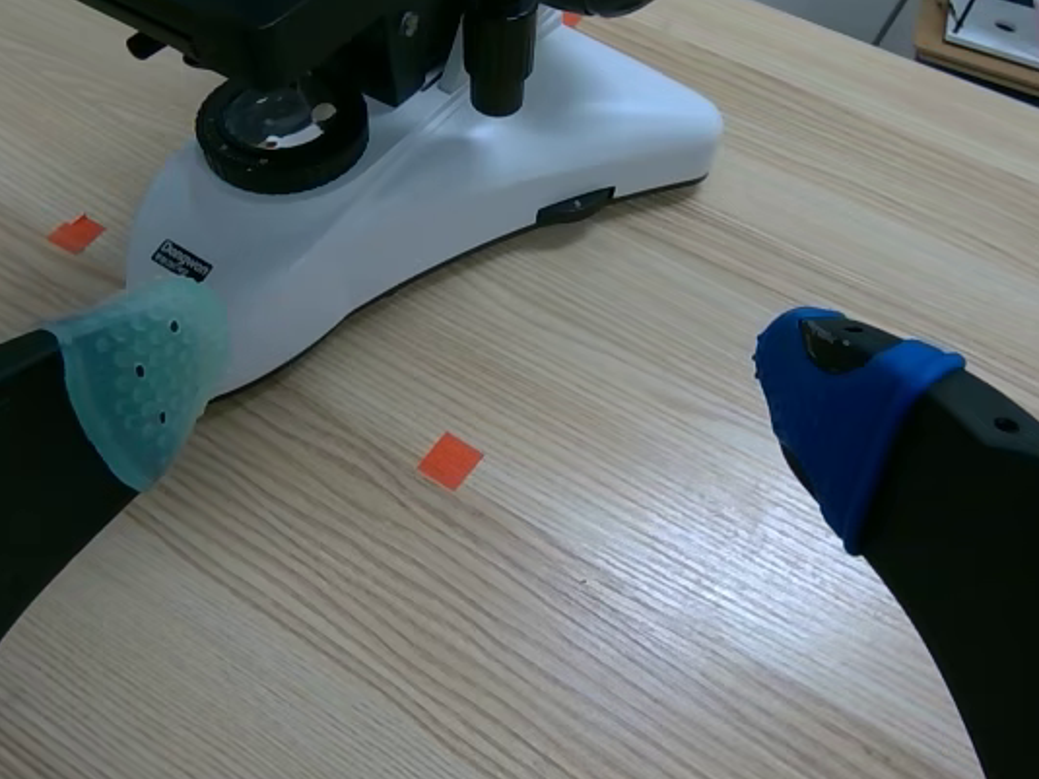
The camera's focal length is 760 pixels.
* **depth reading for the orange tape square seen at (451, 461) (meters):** 0.308
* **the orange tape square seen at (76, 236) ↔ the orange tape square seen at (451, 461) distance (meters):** 0.214
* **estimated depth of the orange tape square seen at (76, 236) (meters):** 0.356
